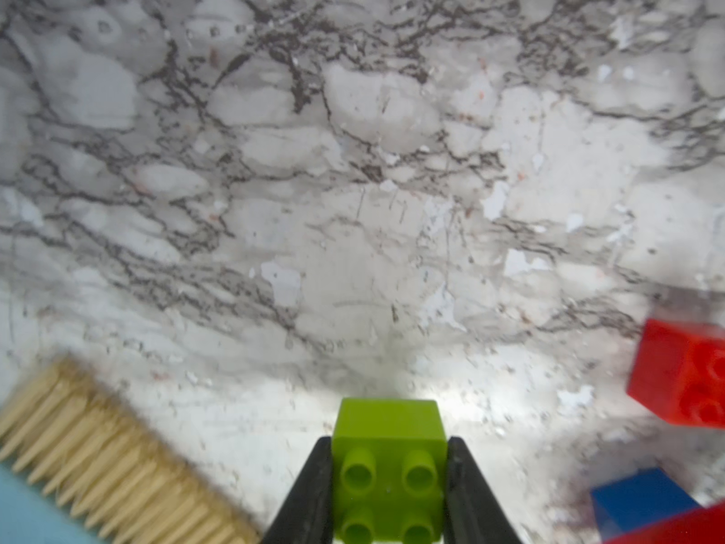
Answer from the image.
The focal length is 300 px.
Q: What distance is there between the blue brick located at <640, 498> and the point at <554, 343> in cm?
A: Approx. 7.1cm
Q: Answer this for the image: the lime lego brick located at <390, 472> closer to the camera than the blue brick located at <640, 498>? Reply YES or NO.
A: YES
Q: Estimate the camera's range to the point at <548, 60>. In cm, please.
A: Approx. 9.7cm
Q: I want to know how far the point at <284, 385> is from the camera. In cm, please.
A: Approx. 11.9cm
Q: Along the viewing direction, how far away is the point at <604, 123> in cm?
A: Approx. 10.0cm
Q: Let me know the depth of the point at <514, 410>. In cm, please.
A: Approx. 11.8cm
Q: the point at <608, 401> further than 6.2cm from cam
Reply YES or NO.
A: YES
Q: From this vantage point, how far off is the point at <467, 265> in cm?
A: Approx. 10.9cm
